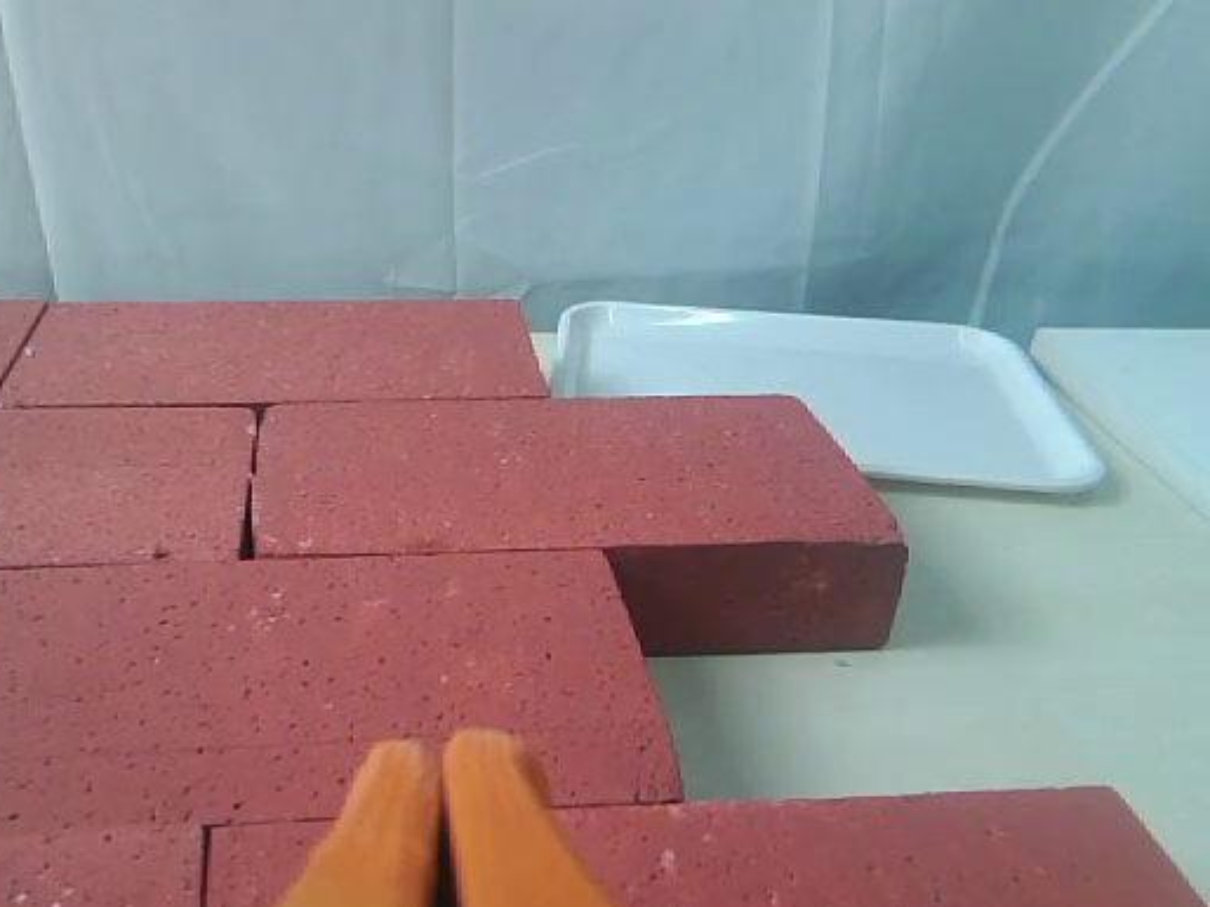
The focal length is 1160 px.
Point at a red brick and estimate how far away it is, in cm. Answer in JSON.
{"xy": [747, 540], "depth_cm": 41.1}
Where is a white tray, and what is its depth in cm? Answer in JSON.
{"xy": [931, 401], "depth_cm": 63.6}
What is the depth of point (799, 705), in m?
0.416
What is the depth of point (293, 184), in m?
0.694
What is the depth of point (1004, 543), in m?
0.511
